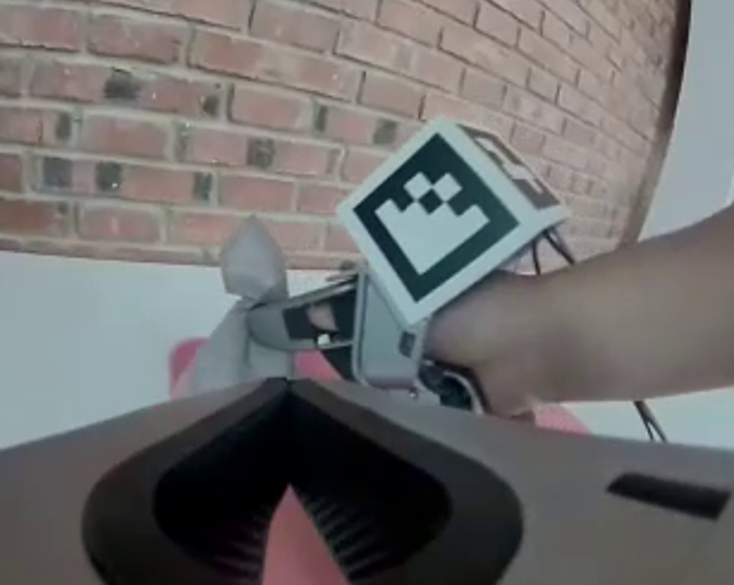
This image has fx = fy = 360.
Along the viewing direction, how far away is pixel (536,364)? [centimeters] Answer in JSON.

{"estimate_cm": 16.2}

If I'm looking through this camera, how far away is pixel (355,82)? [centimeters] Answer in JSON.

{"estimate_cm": 45.3}

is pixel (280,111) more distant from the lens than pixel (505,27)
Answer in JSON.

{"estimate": false}

